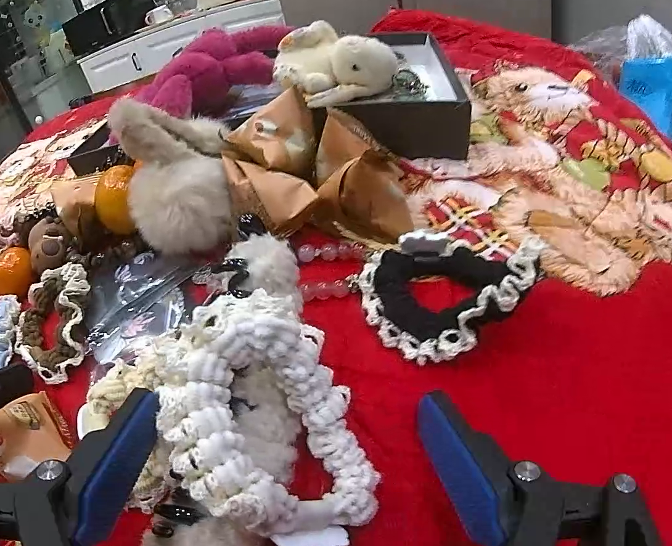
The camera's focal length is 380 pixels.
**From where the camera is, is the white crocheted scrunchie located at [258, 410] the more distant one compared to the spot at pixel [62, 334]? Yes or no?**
no

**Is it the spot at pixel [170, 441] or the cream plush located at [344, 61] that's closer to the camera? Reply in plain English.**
Should be the spot at pixel [170, 441].

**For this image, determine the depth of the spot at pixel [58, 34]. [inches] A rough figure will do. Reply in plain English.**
58 inches from the camera.

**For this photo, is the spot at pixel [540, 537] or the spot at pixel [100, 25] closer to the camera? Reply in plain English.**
That would be the spot at pixel [540, 537].

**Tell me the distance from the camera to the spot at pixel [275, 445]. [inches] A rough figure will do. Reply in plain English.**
It's 4 inches away.

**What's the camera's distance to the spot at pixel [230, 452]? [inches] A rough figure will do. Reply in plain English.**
That's 3 inches.

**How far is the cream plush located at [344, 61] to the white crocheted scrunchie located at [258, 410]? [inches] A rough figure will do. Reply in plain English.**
Approximately 11 inches.

